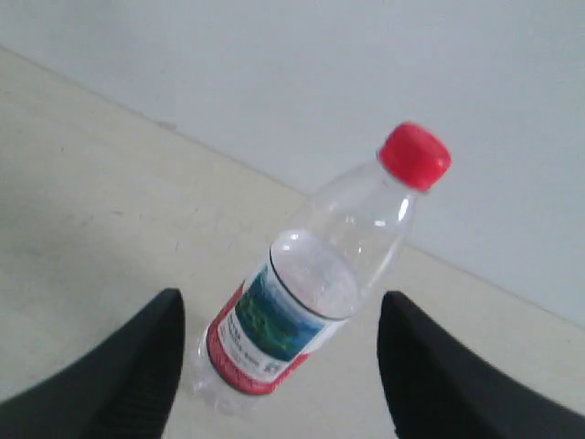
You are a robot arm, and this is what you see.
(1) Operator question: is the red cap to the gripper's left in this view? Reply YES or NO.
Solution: NO
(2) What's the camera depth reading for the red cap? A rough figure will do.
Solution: 19 cm
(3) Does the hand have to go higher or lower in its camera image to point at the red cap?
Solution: Up
